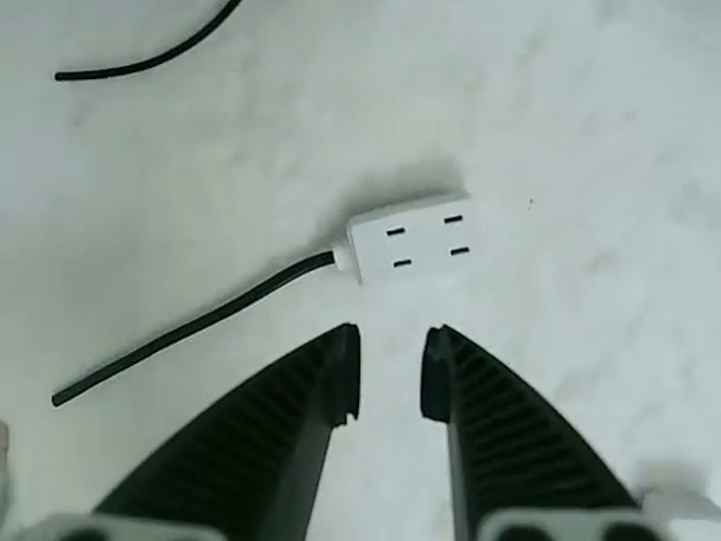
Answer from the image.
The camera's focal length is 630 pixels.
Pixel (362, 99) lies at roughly 24 centimeters from the camera.
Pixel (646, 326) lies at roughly 26 centimeters from the camera.
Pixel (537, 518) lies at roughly 8 centimeters from the camera.
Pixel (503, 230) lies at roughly 25 centimeters from the camera.
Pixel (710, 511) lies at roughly 25 centimeters from the camera.
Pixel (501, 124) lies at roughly 24 centimeters from the camera.
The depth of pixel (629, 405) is 26 centimeters.
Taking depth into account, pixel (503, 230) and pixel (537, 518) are 18 centimeters apart.
